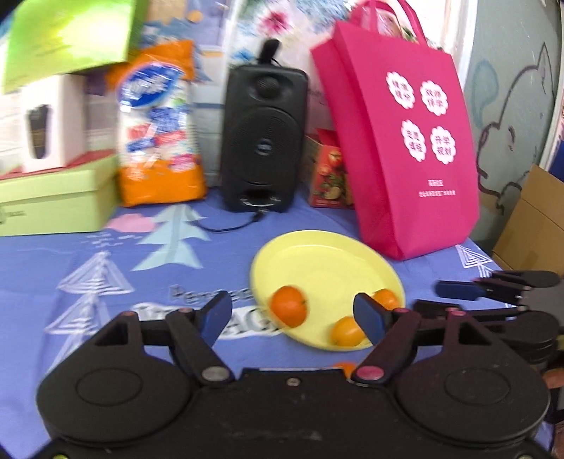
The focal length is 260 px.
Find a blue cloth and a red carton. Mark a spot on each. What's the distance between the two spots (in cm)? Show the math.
Blue cloth: pixel (151, 263), depth: about 29.0 cm
Red carton: pixel (324, 172), depth: about 43.5 cm
Difference across the image: about 26.7 cm
Depth difference = 43.5 - 29.0 = 14.5 cm
Straight-line distance = sqrt(difference across the image^2 + depth difference^2) = sqrt(26.7^2 + 14.5^2) = 30.4 cm
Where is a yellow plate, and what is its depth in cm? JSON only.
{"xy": [331, 267], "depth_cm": 34.6}
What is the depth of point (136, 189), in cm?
36.0
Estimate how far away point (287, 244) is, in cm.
35.3
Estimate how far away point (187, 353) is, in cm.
6.7
